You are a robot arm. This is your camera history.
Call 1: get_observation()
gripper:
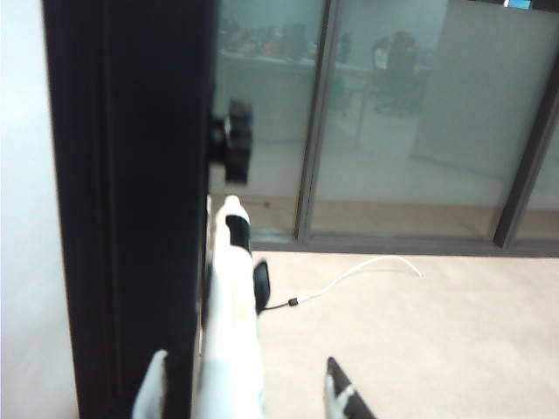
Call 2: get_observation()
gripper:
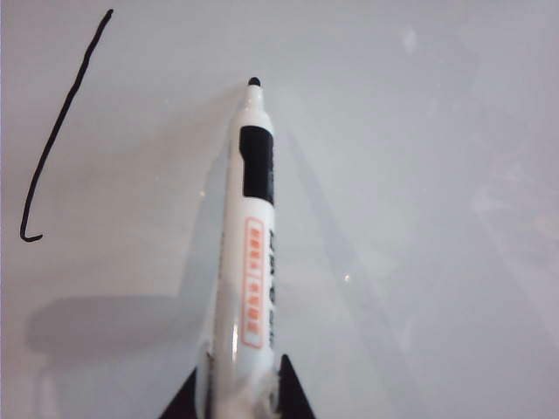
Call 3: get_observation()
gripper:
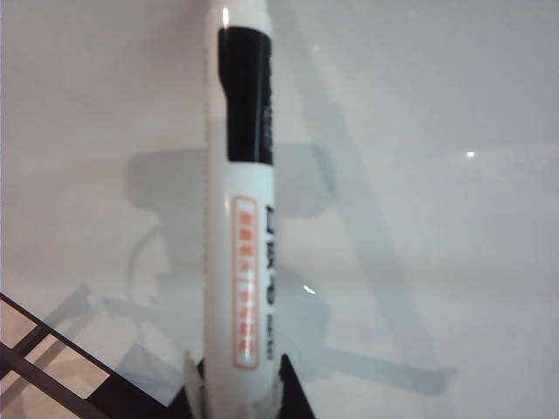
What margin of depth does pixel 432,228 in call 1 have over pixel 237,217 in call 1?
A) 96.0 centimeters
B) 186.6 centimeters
B
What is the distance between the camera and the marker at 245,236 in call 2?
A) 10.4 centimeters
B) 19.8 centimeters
A
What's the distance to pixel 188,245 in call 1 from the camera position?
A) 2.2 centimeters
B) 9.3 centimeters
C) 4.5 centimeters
B
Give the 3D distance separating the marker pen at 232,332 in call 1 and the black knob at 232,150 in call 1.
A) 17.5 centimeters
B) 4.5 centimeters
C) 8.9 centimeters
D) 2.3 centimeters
B
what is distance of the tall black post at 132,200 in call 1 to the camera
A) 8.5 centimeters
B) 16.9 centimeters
A
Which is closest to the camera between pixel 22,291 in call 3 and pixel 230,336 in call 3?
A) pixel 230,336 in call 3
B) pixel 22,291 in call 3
A
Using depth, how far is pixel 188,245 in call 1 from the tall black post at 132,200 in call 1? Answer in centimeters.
1.7 centimeters
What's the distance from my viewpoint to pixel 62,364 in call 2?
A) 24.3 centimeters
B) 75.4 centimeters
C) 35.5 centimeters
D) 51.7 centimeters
A
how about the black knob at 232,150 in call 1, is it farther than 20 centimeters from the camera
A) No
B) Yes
A
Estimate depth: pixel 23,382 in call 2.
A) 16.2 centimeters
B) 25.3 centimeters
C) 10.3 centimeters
B
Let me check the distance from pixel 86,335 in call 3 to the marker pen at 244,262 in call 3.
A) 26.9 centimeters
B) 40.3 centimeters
B
